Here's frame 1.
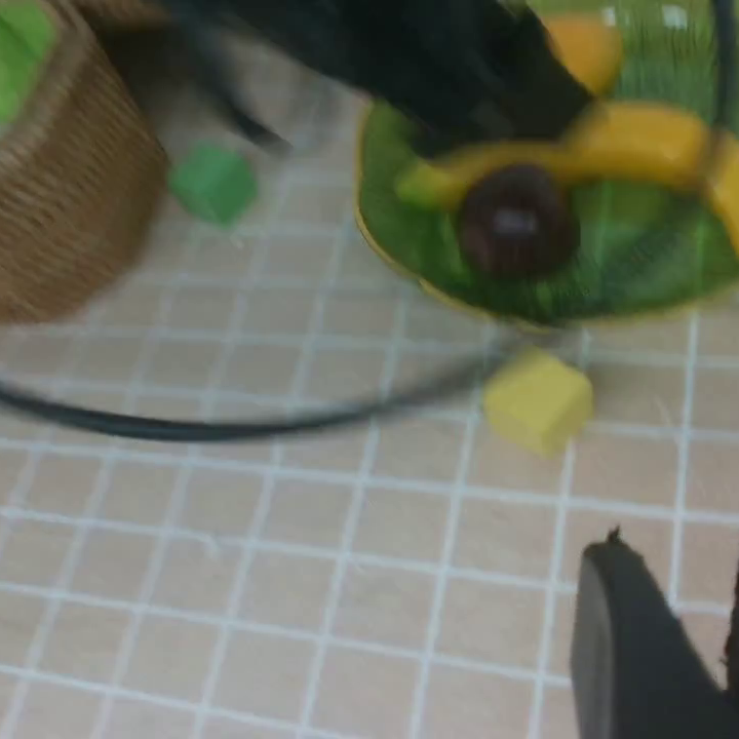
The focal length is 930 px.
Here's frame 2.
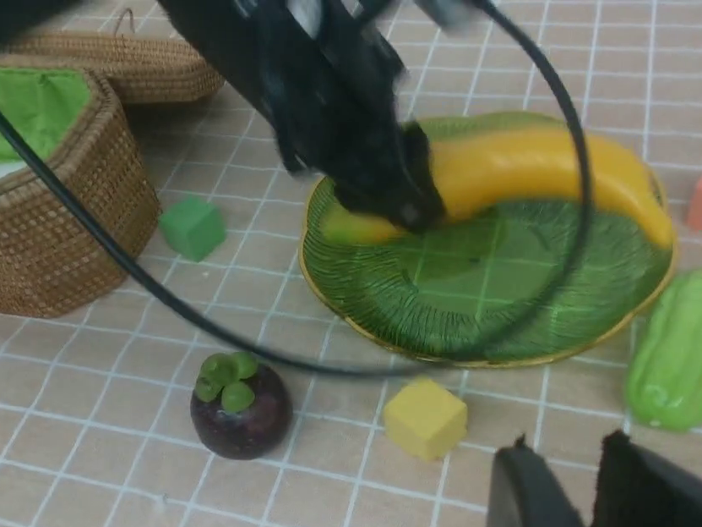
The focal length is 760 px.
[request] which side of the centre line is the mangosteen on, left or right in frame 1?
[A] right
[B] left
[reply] [A]
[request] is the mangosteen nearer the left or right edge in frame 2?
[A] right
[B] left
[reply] [B]
